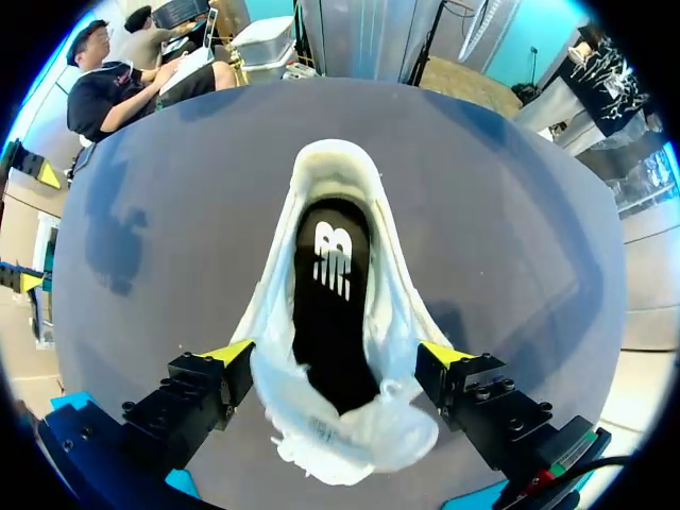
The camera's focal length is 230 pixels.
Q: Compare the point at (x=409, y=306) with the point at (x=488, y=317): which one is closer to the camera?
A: point at (x=409, y=306)
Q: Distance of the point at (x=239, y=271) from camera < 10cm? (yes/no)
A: No
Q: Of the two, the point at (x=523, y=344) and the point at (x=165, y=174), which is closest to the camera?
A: point at (x=523, y=344)
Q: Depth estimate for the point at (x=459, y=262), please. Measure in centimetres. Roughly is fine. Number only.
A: 21
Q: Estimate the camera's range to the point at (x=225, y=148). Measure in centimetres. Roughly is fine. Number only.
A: 24
